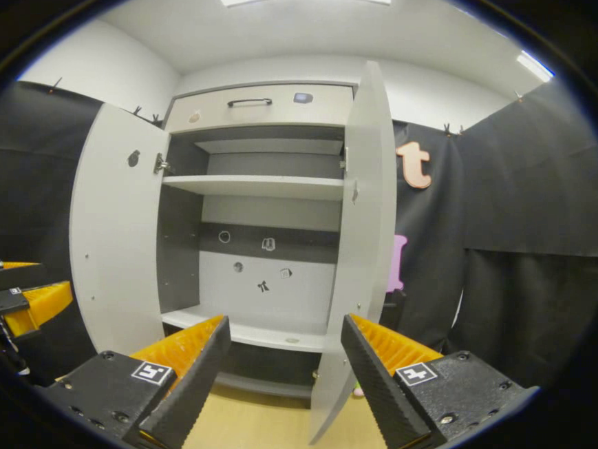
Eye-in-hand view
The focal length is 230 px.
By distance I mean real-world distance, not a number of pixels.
Q: Find the distance between point x=314, y=161 and point x=294, y=275.
A: Approximately 47.6 cm.
Q: Find the distance between point x=220, y=253 and point x=119, y=136.
A: Approximately 59.5 cm.
Q: Find the distance between point x=259, y=251 and point x=175, y=107.
A: Approximately 62.9 cm.
Q: Of point x=314, y=161 and point x=175, y=107, which lies nearer to the camera?
A: Point x=175, y=107.
Q: Roughly how much farther back than point x=352, y=382 is point x=220, y=253?
A: Approximately 58.4 cm.
Q: I'd like the distance from the camera to point x=259, y=251.
A: Approximately 79.6 cm.
Q: Would you say point x=294, y=275 lies more than 60 cm from where the camera is? Reply YES or NO.
A: YES.
Q: distance from camera to point x=119, y=136?
A: Approximately 31.7 cm.
